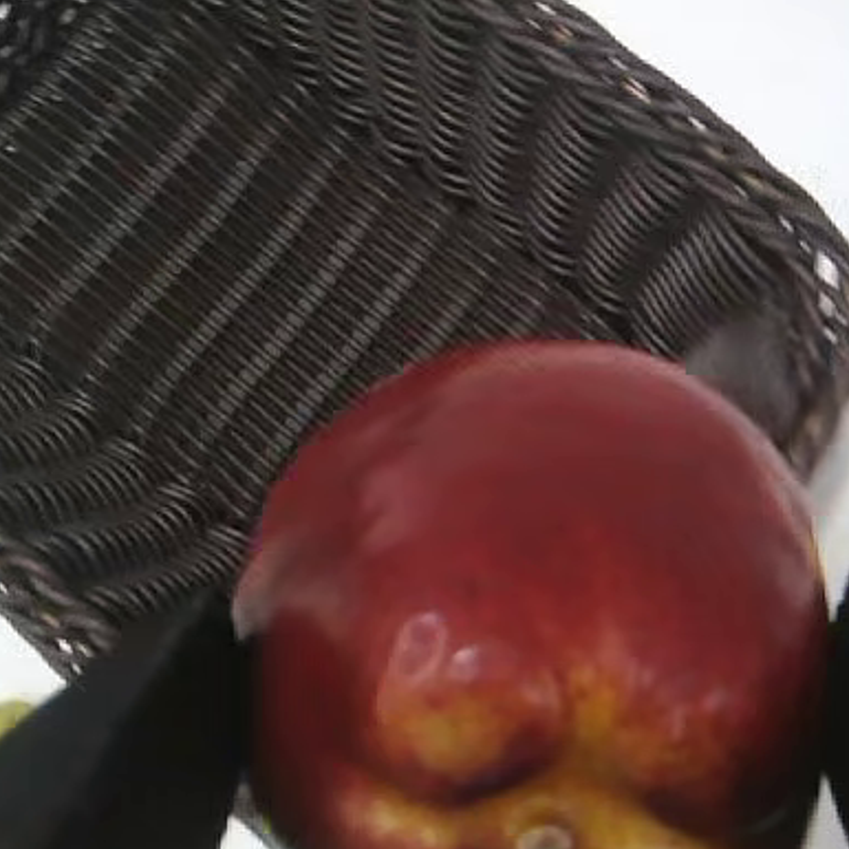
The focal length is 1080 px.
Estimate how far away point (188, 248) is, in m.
0.353
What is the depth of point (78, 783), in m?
0.081
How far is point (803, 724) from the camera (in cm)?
10.3
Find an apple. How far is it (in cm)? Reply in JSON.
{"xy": [534, 658], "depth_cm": 9.2}
